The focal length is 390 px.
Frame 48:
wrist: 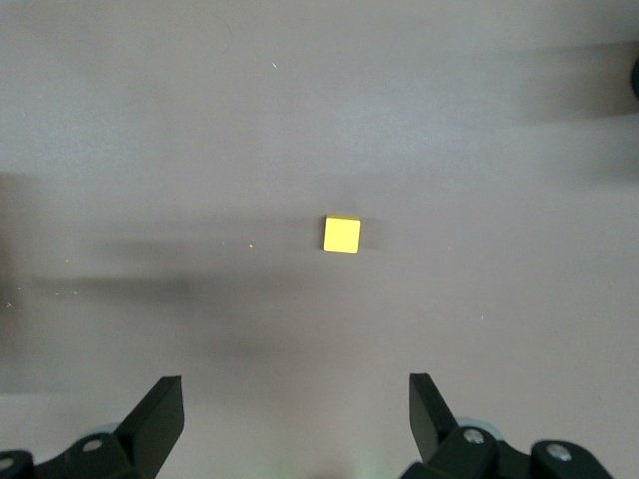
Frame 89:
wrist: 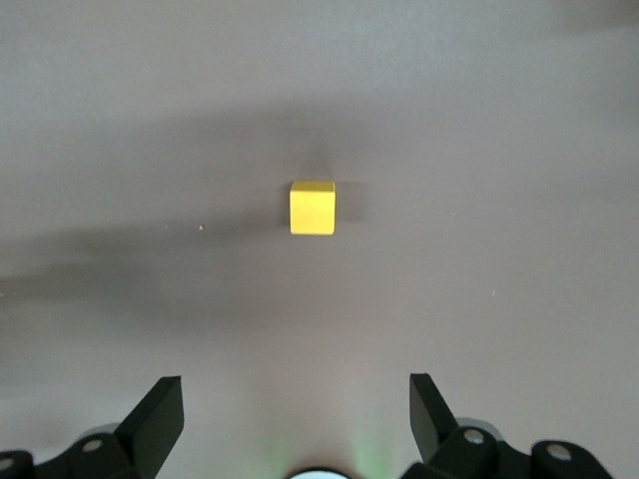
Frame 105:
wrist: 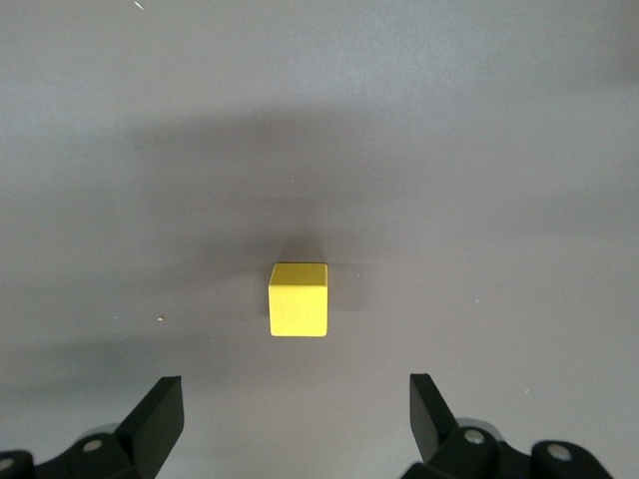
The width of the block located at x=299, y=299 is 50 millimetres.
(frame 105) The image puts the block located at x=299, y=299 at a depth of 327 millimetres.
